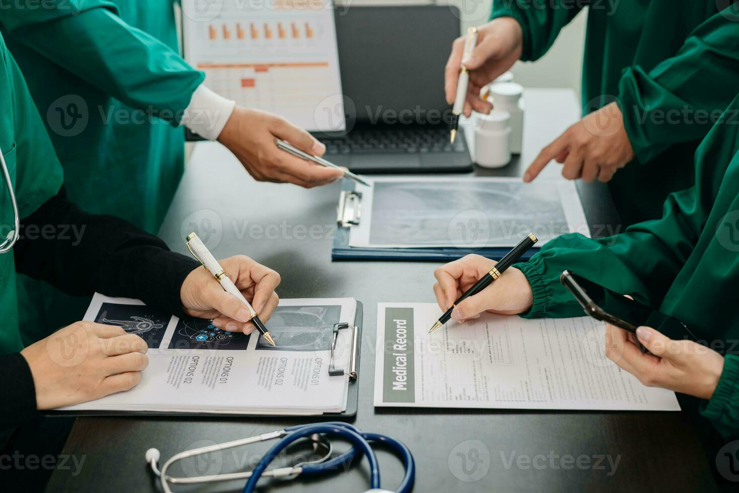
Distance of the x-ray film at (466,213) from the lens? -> approximately 1.21 m
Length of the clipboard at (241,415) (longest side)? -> approximately 0.32 m
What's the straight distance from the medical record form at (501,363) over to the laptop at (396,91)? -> approximately 0.53 m
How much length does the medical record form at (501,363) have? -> approximately 0.30 m
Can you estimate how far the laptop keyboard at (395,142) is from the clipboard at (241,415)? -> approximately 0.55 m
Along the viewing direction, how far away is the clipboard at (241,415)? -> approximately 0.93 m
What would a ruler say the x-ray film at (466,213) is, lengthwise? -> approximately 0.29 m
